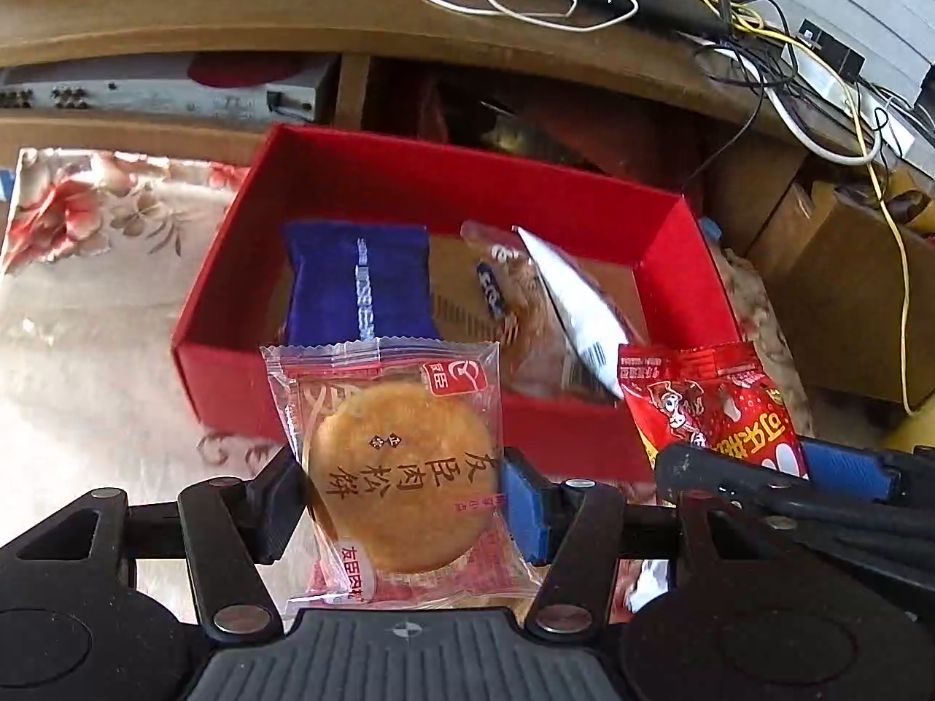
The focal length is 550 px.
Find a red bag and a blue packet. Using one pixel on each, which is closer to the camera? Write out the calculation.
Red bag: at (709, 398), depth ≈ 15.3 cm
Blue packet: at (361, 279), depth ≈ 26.3 cm
Compare the depths: 15.3 < 26.3
Closer to the camera: red bag
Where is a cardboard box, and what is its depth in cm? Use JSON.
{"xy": [827, 260], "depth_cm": 38.1}
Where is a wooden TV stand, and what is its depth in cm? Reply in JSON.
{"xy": [353, 3], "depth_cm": 32.6}
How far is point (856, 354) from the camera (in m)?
0.46
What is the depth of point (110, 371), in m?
0.27
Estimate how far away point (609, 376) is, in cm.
26.7
